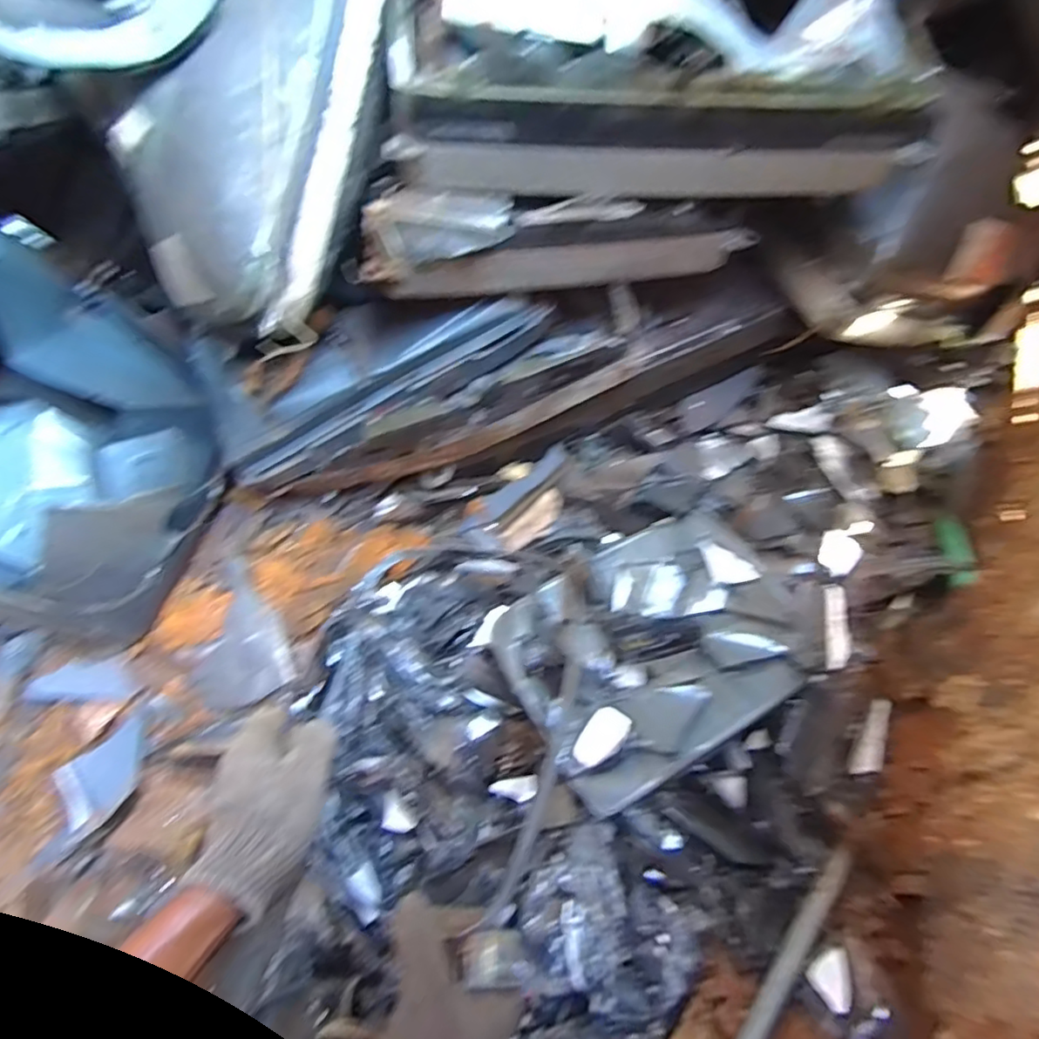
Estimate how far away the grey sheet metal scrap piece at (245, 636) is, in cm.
66.4
